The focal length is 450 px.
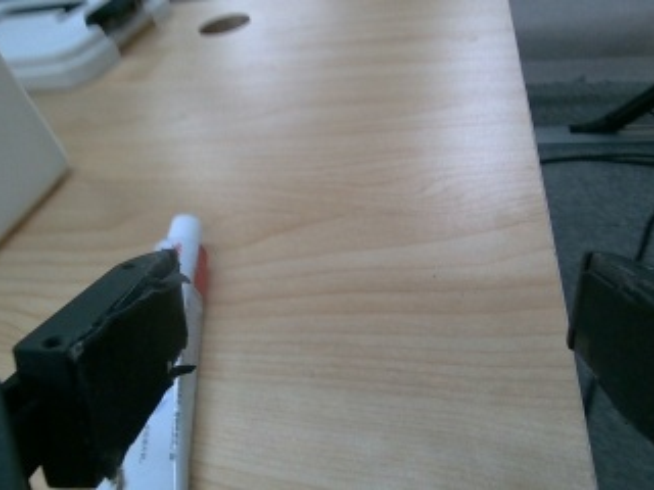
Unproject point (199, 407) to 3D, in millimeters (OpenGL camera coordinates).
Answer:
(-43, -55, -150)

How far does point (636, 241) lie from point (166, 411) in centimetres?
119.3

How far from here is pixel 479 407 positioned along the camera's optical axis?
0.13m

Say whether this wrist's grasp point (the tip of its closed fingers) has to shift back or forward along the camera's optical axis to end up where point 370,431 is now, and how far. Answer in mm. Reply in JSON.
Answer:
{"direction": "forward", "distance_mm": 22}

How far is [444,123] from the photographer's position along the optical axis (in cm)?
24.1

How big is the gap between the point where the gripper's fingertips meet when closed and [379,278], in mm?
64

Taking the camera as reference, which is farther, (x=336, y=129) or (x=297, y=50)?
(x=297, y=50)

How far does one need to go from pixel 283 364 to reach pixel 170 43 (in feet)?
1.19

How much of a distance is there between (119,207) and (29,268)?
2.01 inches

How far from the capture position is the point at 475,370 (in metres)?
0.14

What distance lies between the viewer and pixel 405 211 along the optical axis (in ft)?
0.65

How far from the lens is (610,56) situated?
5.308 ft

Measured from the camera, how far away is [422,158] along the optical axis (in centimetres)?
22.4

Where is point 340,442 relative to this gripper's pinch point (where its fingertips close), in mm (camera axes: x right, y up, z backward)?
(-8, -53, -22)

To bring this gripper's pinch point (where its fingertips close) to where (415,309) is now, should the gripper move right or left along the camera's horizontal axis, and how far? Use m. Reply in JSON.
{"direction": "right", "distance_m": 0.020}

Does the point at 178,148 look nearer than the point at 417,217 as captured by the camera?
No

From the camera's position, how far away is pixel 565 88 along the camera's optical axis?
152.0 centimetres

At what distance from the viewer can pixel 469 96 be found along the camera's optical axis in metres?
0.26

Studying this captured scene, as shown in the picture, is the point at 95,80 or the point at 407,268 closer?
the point at 407,268

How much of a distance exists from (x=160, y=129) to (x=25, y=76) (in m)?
0.17

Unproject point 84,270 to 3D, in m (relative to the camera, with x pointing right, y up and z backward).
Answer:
(-0.113, -0.012, -0.210)

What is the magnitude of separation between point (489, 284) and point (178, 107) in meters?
0.25

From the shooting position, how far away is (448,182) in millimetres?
207

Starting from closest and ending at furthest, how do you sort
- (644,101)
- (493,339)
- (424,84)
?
(493,339) → (424,84) → (644,101)

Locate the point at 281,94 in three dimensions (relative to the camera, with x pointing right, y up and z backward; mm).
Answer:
(-31, 101, -300)

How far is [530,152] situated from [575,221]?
1047 millimetres

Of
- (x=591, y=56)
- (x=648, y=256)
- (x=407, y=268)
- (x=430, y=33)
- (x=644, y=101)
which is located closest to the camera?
(x=407, y=268)
